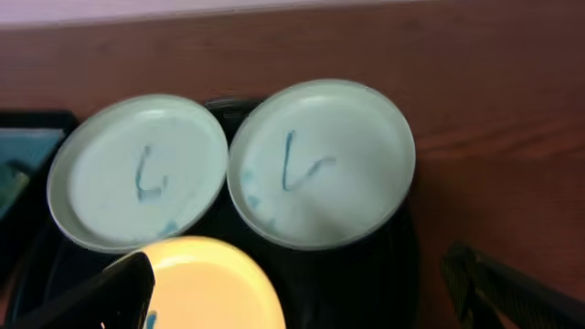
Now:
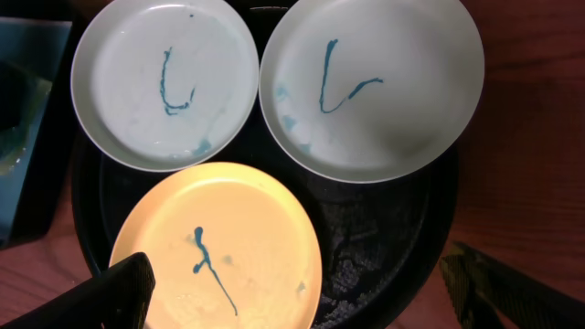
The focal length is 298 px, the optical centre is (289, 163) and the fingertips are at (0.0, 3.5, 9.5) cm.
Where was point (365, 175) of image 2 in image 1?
[325, 242]
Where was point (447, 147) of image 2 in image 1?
[397, 208]
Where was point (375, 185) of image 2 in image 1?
[336, 253]
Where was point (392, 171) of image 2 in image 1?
[350, 235]
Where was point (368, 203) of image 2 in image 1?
[333, 273]
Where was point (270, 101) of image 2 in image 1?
[237, 184]
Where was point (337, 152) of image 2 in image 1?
[300, 223]
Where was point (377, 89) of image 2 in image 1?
[332, 167]
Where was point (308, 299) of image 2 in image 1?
out of view
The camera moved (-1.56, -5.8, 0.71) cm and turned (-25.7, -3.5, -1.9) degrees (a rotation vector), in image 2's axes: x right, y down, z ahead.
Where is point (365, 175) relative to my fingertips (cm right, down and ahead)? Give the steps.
In image 1: (325, 242)
Lens distortion: small
Corrected for the turn = (325, 242) rotated by (25.7, 3.5, 1.9) degrees = (343, 107)
Shift in y = 107 - 175 = -68 px
Pixels from centre = 107 - 163 = -56 px
Depth = (focal length * move down - pixels from centre * move ahead) / shift = (298 * (-5.8) - (-56) * 0.71) / (-68) = (-1728.4 - (-39.76)) / (-68) = -1688.64 / (-68) = 24.8 cm
Right of the camera = (x - centre x) * depth / focal length = (365 - 289) * 24.8 / 298 = 6.3 cm
Down from the camera = (y - centre y) * depth / focal length = (175 - 163) * 24.8 / 298 = 1.0 cm
Offset = (right, down, depth) - fingertips = (6.3, 1.0, 24.8) - (0.0, 3.5, 9.5) = (6.3, -2.5, 15.3) cm
If I closed now, would that point be between the fingertips? no
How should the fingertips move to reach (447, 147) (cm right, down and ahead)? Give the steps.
In image 1: (397, 208)
Lens distortion: small
Corrected for the turn = (397, 208) rotated by (25.7, 3.5, 1.9) degrees = (423, 75)
Shift in y = 75 - 147 = -72 px
Pixels from centre = 75 - 163 = -88 px
Depth = (focal length * move down - pixels from centre * move ahead) / shift = (298 * (-5.8) - (-88) * 0.71) / (-72) = (-1728.4 - (-62.48)) / (-72) = -1665.92 / (-72) = 23.1 cm
Right of the camera = (x - centre x) * depth / focal length = (447 - 289) * 23.1 / 298 = 12.2 cm
Down from the camera = (y - centre y) * depth / focal length = (147 - 163) * 23.1 / 298 = -1.2 cm
Offset = (right, down, depth) - fingertips = (12.2, -1.2, 23.1) - (0.0, 3.5, 9.5) = (12.2, -4.7, 13.6) cm
If I closed now, would that point be between the fingertips? no
